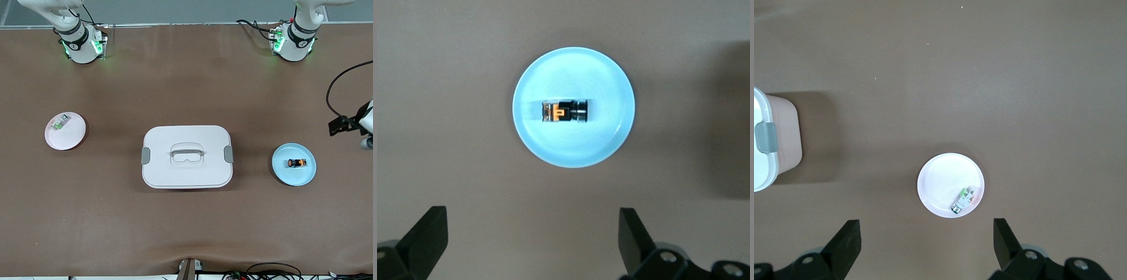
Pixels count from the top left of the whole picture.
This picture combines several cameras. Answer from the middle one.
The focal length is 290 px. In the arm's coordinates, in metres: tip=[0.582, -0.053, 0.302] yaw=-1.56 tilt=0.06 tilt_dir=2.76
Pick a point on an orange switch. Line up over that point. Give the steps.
Orange switch: at (564, 110)
Spot straight below the gripper: (549, 125)
Gap right in the image: about 0.024 m
Gap up in the image: about 0.028 m
Image right, in the arm's axes = (cos(yaw), sin(yaw)) = (cos(-1.56), sin(-1.56)) = (0.011, -1.000)
Image up, in the arm's axes = (-sin(yaw), cos(yaw)) = (1.000, 0.011)
Move = gap right * image right + gap up * image up = 0.024 * (0.011, -1.000) + 0.028 * (1.000, 0.011) = (0.028, -0.024) m
New position = tip + move = (0.582, -0.053) + (0.028, -0.024) = (0.610, -0.077) m
Distance to move = sqrt(0.028^2 + (-0.024)^2) = 0.037 m
Lined up to begin with (within 0.02 m)? 0.037 >= 0.02, so no
